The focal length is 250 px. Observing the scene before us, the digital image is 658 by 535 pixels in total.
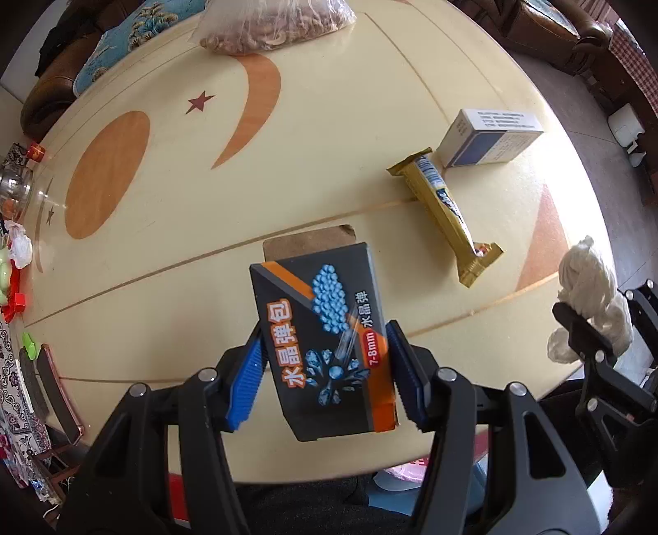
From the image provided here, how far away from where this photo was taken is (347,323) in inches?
3.86

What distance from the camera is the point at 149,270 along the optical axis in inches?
7.67

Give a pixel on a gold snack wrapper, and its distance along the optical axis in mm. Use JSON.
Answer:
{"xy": [446, 210], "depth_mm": 158}

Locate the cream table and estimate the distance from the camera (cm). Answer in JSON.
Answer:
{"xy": [165, 198], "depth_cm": 20.4}

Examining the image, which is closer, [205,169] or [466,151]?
[466,151]

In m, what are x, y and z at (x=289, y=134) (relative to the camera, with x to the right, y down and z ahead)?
(-0.035, -0.116, 0.204)

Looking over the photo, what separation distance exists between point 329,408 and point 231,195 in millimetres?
178

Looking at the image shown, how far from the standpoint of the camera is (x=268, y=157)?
20.1cm

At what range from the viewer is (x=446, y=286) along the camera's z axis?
0.587 feet

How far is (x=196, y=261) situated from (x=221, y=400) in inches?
6.03

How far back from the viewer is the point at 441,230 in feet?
0.551

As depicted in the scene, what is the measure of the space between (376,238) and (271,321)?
4.45 inches

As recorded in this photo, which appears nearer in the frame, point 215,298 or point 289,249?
point 289,249

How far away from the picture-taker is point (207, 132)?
0.692 feet

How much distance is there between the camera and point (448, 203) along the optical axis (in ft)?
0.519

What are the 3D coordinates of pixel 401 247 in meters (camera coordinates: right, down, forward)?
(0.055, -0.013, 0.185)

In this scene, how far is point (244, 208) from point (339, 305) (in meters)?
0.137

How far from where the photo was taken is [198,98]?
22.1 cm

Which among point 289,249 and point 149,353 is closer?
point 289,249
